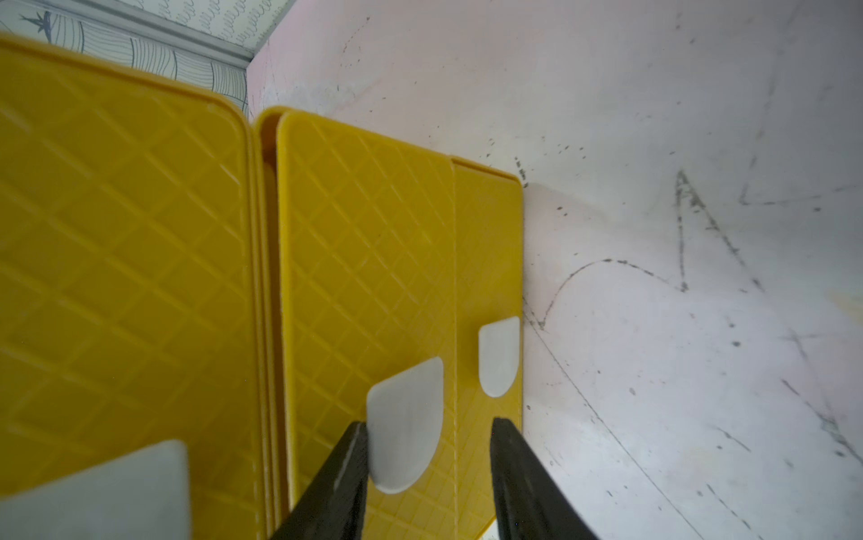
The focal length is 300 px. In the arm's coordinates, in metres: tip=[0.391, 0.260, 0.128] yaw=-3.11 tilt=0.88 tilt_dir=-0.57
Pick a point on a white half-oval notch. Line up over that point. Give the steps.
White half-oval notch: at (406, 420)
Going straight down, the gripper lands at: (568, 357)
Offset right in the picture: about -0.014 m
Offset up in the picture: about -0.002 m
Picture right, in the arm's axes = (cos(yaw), sin(yaw)) = (cos(-3.11), sin(-3.11)) = (-1.000, -0.032)
Picture up, in the arm's axes = (-sin(yaw), cos(yaw)) = (0.032, -1.000)
Move = offset right * picture right + offset up * picture up = -0.014 * (-1.000, -0.032) + (-0.002) * (0.032, -1.000) = (0.014, 0.002) m
Target = tip + move = (0.391, 0.260) + (0.014, 0.002) = (0.405, 0.262) m
Length of the move = sqrt(0.014^2 + 0.002^2) = 0.014 m
Lined up before the move (within 0.02 m)? 0.014 < 0.02, so yes
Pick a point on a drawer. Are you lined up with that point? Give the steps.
Drawer: at (364, 257)
Going straight down, the gripper lands at: (568, 357)
Offset right in the picture: about -0.019 m
Offset up in the picture: about 0.053 m
Picture right, in the arm's axes = (cos(yaw), sin(yaw)) = (cos(-3.11), sin(-3.11)) = (-1.000, -0.032)
Picture up, in the arm's axes = (-sin(yaw), cos(yaw)) = (0.032, -1.000)
Move = offset right * picture right + offset up * picture up = -0.019 * (-1.000, -0.032) + 0.053 * (0.032, -1.000) = (0.021, -0.052) m
Target = tip + move = (0.391, 0.260) + (0.021, -0.052) = (0.412, 0.208) m
Length of the move = sqrt(0.021^2 + (-0.052)^2) = 0.056 m
Lined up (within 0.02 m)? 0.056 >= 0.02, so no
